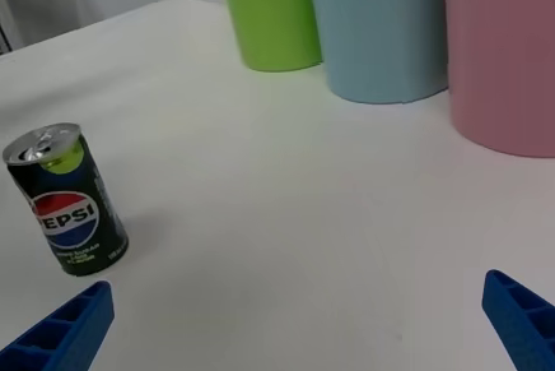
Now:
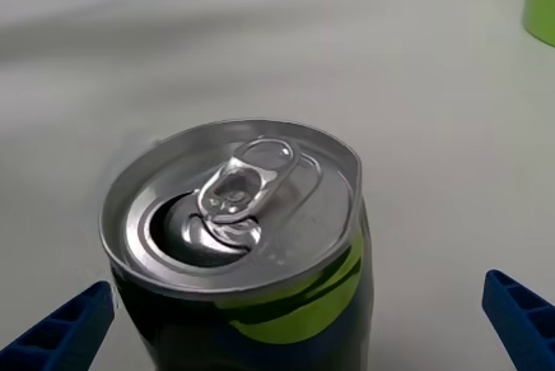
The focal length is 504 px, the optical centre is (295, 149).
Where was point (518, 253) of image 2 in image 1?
[206, 168]
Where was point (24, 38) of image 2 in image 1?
out of view
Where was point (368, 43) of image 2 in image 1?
[149, 90]
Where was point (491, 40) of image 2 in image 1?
[222, 72]
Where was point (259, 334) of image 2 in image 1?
[54, 169]
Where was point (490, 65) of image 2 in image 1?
[217, 87]
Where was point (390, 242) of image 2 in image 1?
[148, 180]
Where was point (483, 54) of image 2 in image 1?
[214, 81]
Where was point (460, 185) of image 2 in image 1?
[186, 149]
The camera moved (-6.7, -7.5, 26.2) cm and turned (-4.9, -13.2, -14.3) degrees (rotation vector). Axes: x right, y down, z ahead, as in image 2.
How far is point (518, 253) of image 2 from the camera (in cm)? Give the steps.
Match in image 1: (206, 168)
Lens distortion: small
With the camera's turn undone = (206, 168) rotated by (4.9, 13.2, 14.3) degrees = (325, 117)
Disparity in x = 325 - 518 = -193 px
Pixels from centre = 325 - 295 = 30 px
Depth = (focal length × move right - pixels from centre × move ahead) / disparity = (504 × (-6.7) - 30 × 26.2) / (-193) = (-3376.8 - 786) / (-193) = -4162.8 / (-193) = 21.6 cm
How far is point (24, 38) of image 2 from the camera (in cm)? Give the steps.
Match in image 1: out of view, so can't triangulate
Depth ≈ 48.0 cm
